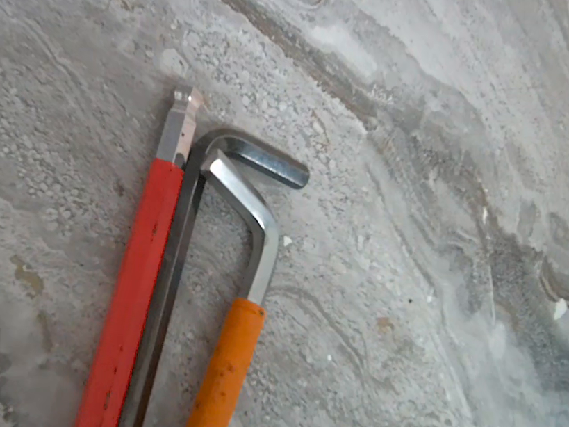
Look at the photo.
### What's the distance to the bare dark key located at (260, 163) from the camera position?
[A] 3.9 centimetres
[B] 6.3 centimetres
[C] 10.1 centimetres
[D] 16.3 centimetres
D

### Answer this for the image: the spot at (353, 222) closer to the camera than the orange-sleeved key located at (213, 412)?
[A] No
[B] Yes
A

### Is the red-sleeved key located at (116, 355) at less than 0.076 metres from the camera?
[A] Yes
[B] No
B

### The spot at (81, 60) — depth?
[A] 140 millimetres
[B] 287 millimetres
A

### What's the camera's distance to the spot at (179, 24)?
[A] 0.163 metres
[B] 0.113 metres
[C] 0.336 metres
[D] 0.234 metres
A

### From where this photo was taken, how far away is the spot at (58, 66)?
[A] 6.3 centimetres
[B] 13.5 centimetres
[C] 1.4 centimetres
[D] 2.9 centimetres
B

